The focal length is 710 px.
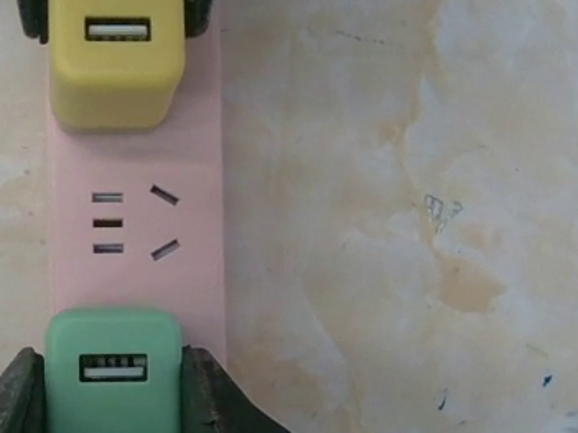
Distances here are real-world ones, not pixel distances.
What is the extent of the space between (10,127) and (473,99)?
0.457ft

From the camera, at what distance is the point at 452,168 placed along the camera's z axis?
0.231 metres

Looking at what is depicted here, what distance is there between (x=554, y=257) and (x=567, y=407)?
1.81 inches

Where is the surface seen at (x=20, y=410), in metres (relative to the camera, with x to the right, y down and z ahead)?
(-0.041, 0.030, 0.102)

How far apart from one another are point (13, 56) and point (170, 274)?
82 mm

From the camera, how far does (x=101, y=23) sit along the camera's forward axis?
13.1 cm

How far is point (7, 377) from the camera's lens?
0.372ft

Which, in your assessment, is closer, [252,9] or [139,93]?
[139,93]

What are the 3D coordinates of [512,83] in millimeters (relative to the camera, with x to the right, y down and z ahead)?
(66, -40, 239)

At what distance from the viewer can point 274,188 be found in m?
0.214

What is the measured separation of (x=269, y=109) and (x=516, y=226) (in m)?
0.084

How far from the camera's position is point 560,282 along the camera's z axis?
0.781ft

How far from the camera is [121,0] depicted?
13.1cm

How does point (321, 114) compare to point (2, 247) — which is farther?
point (321, 114)

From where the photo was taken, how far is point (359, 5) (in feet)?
0.744

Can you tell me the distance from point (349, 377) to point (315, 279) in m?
0.031

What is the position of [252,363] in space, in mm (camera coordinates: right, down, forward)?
(-11, 43, 208)

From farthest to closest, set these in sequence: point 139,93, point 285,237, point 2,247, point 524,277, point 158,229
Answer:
point 524,277 → point 285,237 → point 2,247 → point 158,229 → point 139,93

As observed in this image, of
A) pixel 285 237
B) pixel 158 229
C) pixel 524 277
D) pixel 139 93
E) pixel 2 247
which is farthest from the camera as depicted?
pixel 524 277

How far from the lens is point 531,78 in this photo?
0.241 meters

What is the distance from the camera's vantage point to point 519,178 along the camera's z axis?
0.777ft

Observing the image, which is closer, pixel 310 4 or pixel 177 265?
pixel 177 265

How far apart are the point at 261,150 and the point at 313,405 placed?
0.077m
